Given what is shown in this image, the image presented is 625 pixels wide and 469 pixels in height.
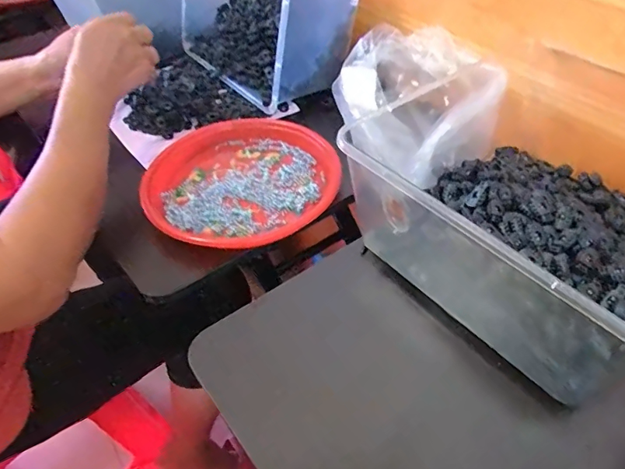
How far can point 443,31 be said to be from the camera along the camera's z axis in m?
0.644

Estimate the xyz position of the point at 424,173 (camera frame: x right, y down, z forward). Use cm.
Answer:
(12.9, -7.0, 55.0)

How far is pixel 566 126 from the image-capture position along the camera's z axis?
1.896ft

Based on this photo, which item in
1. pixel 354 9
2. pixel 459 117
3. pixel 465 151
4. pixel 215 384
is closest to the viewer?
pixel 215 384

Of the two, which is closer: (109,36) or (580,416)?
(580,416)

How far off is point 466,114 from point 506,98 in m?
0.100

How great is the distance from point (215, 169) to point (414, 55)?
1.025ft

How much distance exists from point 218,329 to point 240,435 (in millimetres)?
106

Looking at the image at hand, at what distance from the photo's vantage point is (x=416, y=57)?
0.660m

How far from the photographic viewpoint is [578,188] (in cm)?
54.0

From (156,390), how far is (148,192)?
25.06 inches

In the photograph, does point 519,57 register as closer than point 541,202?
No

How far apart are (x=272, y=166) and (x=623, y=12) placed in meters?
0.413

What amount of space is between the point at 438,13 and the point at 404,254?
37.5 cm

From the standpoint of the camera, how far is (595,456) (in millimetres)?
441

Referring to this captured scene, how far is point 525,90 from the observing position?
595mm

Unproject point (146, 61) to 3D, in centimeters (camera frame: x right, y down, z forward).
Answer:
(-20.6, -21.4, 60.4)

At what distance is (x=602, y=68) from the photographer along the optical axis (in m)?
0.524

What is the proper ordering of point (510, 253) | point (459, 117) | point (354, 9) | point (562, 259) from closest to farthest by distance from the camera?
point (510, 253) < point (562, 259) < point (459, 117) < point (354, 9)

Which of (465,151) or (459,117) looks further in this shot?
(465,151)

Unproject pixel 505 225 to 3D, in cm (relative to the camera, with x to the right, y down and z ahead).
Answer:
(18.0, -0.7, 44.0)

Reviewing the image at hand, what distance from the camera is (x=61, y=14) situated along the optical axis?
138.7 centimetres

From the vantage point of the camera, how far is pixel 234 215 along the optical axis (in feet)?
1.865
